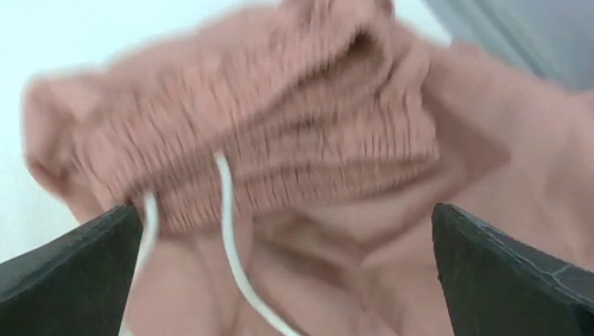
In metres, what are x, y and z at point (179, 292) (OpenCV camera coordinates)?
(-0.055, 0.058, 0.241)

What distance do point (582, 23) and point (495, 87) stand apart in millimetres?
153

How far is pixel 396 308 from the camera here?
24.2 cm

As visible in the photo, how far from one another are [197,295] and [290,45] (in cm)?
12.1

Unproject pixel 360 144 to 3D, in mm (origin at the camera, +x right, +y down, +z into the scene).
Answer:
(29, -11, 237)

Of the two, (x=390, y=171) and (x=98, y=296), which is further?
(x=390, y=171)

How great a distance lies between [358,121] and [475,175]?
58 mm

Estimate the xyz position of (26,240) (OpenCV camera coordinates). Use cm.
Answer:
(-14.8, 4.0, 27.8)

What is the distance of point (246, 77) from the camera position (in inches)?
8.90

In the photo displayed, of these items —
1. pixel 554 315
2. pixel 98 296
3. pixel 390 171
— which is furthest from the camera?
pixel 390 171

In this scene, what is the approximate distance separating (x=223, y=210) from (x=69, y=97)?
0.289 ft

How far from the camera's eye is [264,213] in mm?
246

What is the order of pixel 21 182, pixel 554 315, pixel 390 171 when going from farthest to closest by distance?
pixel 21 182, pixel 390 171, pixel 554 315

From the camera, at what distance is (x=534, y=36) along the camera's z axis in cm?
37.5

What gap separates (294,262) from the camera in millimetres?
247

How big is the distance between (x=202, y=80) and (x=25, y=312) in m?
0.157

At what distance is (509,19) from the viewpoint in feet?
1.258

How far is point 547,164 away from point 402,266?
7.8 cm

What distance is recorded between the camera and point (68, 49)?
33.3 centimetres

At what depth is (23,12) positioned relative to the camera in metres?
0.346

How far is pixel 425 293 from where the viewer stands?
0.800 feet

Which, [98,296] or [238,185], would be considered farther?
[238,185]

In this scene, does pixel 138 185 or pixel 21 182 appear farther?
pixel 21 182
